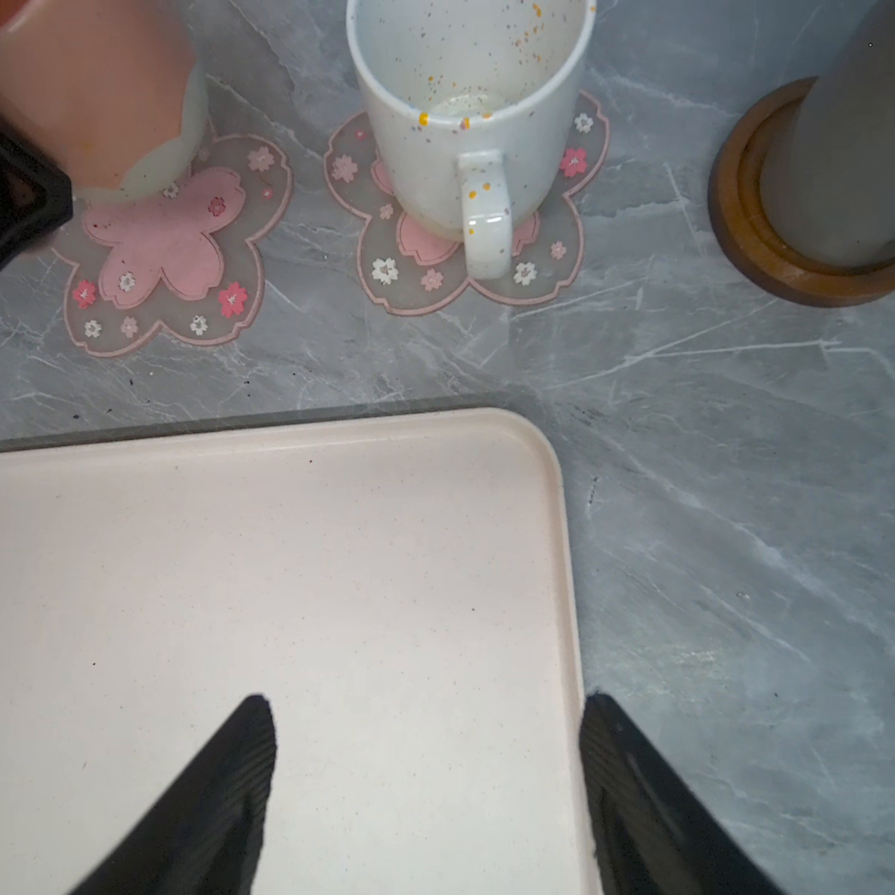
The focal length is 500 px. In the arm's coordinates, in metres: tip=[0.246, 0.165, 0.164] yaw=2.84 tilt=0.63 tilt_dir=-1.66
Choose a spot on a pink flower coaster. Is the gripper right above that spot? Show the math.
Pink flower coaster: at (162, 256)
Going straight down, the gripper lands at: (468, 595)
Offset right in the picture ≈ -0.173 m
Offset up in the picture ≈ 0.175 m
Picture right, in the arm's axes = (cos(yaw), sin(yaw)) = (cos(2.84), sin(2.84)) = (-0.955, 0.297)
Picture up, in the arm's axes = (-sin(yaw), cos(yaw)) = (-0.297, -0.955)
Move = offset right × picture right + offset up × picture up = -0.173 × (-0.955, 0.297) + 0.175 × (-0.297, -0.955) = (0.113, -0.219) m
New position = tip + move = (0.246, 0.165) + (0.113, -0.219) = (0.359, -0.054) m
Length of the move = √(0.113² + (-0.219)²) = 0.246 m
Lined up (within 0.02 m)? 0.246 ≥ 0.02, so no
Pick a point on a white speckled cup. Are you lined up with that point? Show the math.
White speckled cup: at (470, 69)
Going straight down, the gripper lands at: (468, 595)
Offset right in the picture ≈ 0.007 m
Offset up in the picture ≈ 0.243 m
Picture right, in the arm's axes = (cos(yaw), sin(yaw)) = (cos(2.84), sin(2.84)) = (-0.955, 0.297)
Picture up, in the arm's axes = (-sin(yaw), cos(yaw)) = (-0.297, -0.955)
Move = offset right × picture right + offset up × picture up = 0.007 × (-0.955, 0.297) + 0.243 × (-0.297, -0.955) = (-0.079, -0.230) m
New position = tip + move = (0.246, 0.165) + (-0.079, -0.230) = (0.167, -0.065) m
Length of the move = √((-0.079)² + (-0.230)²) = 0.243 m
Lined up (within 0.02 m)? 0.243 ≥ 0.02, so no
